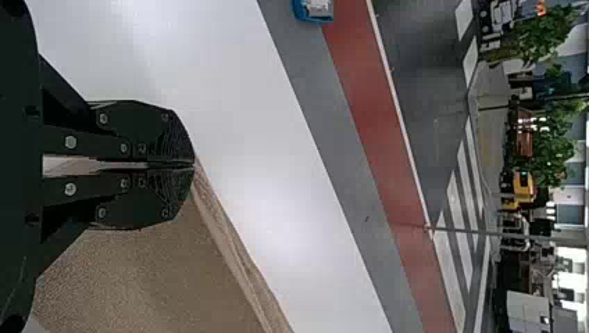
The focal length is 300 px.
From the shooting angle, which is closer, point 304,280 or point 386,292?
point 304,280

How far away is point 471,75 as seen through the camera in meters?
6.231

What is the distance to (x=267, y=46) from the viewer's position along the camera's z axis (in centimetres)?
40.1

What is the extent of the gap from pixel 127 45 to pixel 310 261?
36.0 centimetres

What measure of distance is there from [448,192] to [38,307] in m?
4.687

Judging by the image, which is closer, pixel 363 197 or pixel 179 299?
pixel 179 299

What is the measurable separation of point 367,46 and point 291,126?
2321mm

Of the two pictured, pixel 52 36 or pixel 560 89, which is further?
pixel 560 89

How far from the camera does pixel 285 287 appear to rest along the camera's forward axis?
412 mm

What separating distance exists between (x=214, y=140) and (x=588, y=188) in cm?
1204.6

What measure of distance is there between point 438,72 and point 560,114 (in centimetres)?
780.6

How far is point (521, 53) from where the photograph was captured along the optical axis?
6982mm

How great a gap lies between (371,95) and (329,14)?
85.8 centimetres

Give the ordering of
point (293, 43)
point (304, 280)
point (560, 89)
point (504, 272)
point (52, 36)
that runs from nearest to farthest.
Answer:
point (52, 36)
point (304, 280)
point (293, 43)
point (560, 89)
point (504, 272)

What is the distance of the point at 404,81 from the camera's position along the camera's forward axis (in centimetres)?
313.0

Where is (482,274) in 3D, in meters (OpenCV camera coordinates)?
(3.831, 2.221, 6.073)

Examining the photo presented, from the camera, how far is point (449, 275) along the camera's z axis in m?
4.125

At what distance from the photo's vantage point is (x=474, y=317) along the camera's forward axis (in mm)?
5239

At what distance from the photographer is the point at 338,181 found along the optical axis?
79.60 inches

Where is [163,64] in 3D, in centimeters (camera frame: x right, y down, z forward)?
(-12.8, -9.8, 29.2)

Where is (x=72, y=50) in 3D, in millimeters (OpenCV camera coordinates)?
(-175, -91, 236)

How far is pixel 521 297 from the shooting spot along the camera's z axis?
675.2 centimetres

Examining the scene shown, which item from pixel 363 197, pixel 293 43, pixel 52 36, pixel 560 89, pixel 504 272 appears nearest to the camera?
pixel 52 36
